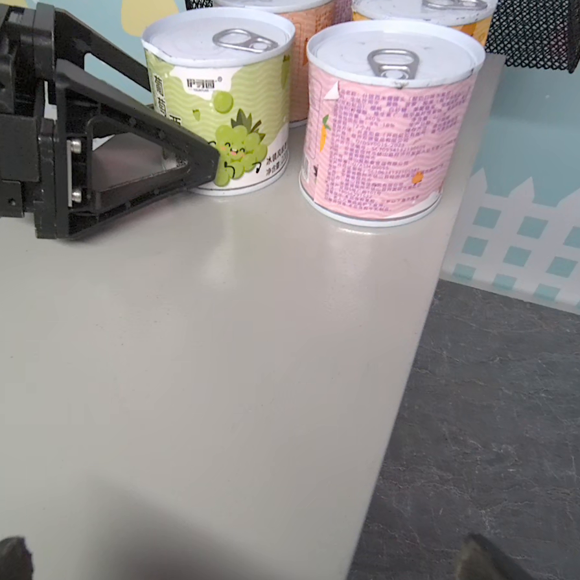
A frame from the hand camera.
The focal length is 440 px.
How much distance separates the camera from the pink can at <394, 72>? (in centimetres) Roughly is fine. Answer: Close to 18 centimetres.
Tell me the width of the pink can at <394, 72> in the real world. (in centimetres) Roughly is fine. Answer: Close to 6 centimetres.
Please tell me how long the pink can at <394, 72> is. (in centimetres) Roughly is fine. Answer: I'd put the pink can at <394, 72> at 9 centimetres.
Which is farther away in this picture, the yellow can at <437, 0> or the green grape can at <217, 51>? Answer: The yellow can is further.
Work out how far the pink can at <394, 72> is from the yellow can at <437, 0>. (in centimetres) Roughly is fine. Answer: roughly 11 centimetres
